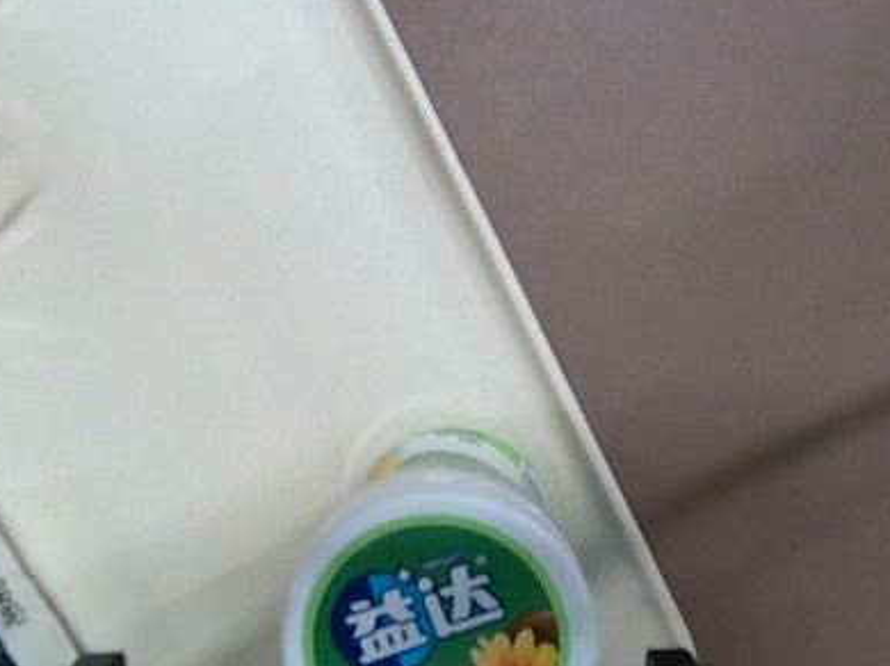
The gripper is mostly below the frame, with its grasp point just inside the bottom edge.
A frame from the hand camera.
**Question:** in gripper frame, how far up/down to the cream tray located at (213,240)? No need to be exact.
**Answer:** Move the gripper 7 cm up.

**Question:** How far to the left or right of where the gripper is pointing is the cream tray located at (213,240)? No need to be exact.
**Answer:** Just about 5 cm to the left.

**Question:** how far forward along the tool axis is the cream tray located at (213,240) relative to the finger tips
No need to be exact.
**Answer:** 8 cm from the fingertips.

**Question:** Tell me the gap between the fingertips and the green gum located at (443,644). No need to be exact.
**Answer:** It measures 1 cm.

